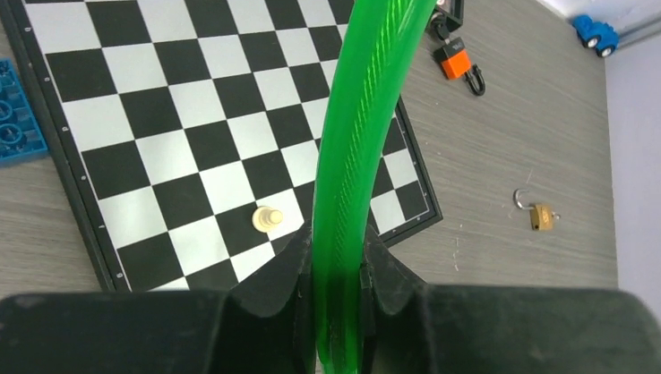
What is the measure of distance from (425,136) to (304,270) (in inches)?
15.36

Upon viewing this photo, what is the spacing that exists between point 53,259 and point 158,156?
0.319ft

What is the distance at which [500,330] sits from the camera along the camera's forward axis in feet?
0.10

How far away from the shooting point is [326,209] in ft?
0.29

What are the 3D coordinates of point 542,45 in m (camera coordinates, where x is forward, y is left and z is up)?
(0.621, -0.349, 0.234)

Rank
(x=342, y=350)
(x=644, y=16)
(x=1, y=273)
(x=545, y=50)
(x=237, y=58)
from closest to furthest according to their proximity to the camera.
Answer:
(x=342, y=350)
(x=1, y=273)
(x=237, y=58)
(x=545, y=50)
(x=644, y=16)

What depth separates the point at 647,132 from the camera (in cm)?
65.6

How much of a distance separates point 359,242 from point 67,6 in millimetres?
303

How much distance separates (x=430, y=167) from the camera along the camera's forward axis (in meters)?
0.45

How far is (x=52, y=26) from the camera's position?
0.27m

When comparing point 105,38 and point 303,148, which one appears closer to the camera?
point 105,38

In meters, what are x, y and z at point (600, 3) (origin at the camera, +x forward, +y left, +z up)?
(0.663, -0.478, 0.326)

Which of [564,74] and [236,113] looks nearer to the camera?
[236,113]

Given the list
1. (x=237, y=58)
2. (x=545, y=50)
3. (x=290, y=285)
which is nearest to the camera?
(x=290, y=285)

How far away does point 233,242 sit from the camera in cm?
30.8

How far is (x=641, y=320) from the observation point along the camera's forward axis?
1.28 inches

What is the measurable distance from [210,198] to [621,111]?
2.503 ft

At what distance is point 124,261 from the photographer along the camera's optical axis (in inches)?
10.63

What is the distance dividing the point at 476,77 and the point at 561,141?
202 mm

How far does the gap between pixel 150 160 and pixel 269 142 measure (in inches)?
3.74

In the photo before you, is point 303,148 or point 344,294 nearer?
point 344,294

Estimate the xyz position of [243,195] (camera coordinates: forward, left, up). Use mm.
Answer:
(318, 71, -7)

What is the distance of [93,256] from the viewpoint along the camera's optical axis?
0.862 feet
